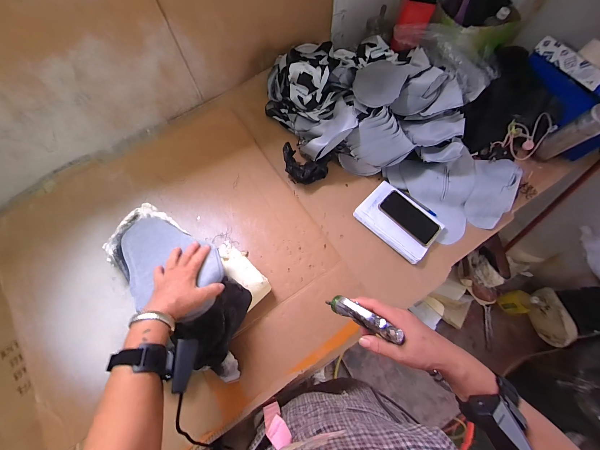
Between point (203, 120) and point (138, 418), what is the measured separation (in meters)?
0.77

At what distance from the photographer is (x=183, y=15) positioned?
62.3 cm

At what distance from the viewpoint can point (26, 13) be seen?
0.49 m

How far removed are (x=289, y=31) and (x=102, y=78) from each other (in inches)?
21.16

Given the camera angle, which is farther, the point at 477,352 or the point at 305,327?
the point at 477,352

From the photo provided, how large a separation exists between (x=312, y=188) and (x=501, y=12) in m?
0.85

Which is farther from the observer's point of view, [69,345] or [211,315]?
[69,345]

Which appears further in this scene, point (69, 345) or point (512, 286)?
point (512, 286)

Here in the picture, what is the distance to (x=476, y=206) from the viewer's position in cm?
71.5

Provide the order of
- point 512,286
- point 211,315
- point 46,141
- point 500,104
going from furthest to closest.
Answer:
point 512,286 → point 500,104 → point 46,141 → point 211,315

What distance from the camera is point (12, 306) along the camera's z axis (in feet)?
2.04

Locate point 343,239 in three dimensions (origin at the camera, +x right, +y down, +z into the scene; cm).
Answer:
(11.8, 3.8, 68.7)

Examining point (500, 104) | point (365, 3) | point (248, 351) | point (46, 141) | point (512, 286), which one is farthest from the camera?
point (512, 286)

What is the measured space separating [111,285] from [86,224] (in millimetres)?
192

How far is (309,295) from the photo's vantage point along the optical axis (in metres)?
0.62

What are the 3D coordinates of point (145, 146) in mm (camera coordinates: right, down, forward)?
(-481, -246, 795)

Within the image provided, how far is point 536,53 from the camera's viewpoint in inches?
32.44

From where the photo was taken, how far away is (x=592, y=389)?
968 mm

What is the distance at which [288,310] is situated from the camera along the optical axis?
606mm

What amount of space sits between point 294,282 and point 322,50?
2.332 ft

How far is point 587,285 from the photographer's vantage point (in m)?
1.08

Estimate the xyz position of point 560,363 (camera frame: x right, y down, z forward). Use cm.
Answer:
(105.8, 56.3, 103.6)

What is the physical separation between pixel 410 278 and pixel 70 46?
0.95m
